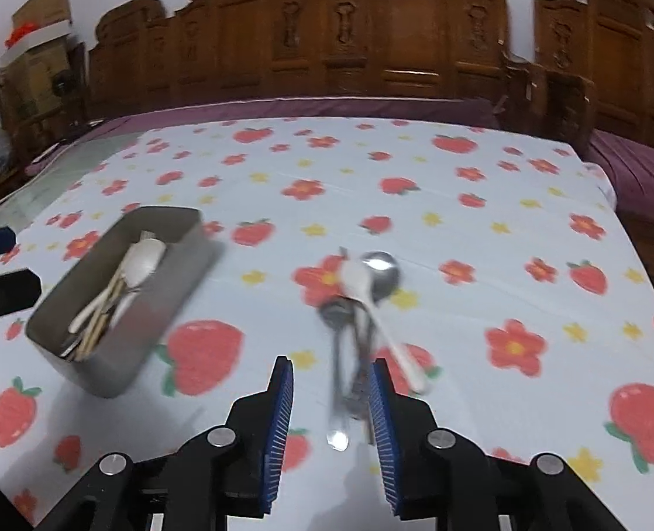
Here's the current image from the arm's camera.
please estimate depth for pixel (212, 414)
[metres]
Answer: 0.243 m.
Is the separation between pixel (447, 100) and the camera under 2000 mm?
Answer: Yes.
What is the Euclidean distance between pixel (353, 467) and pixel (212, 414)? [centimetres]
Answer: 11.1 cm.
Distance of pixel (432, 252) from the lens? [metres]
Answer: 0.361 m.
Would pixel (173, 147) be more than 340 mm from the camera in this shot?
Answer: Yes.
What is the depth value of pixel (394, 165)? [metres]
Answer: 0.515 m.
